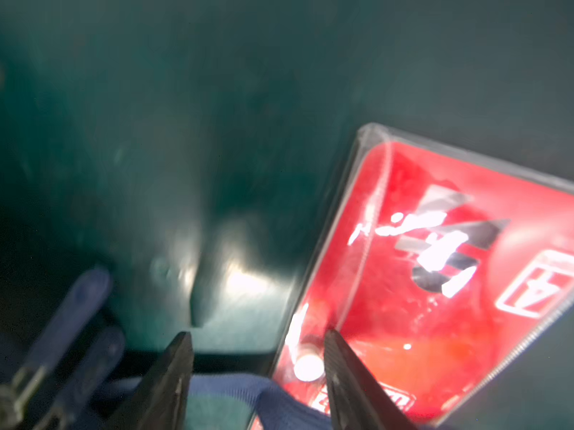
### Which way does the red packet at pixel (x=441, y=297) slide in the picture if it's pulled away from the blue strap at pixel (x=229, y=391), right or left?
right

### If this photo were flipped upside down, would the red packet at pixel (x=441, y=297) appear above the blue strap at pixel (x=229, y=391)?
no

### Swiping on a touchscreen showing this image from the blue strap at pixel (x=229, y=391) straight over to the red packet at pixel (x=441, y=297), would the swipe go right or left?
right

